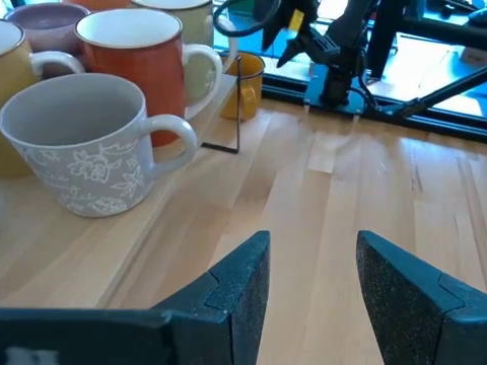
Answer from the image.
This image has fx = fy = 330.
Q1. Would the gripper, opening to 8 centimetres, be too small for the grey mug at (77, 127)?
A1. yep

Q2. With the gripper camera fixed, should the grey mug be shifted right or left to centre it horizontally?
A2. right

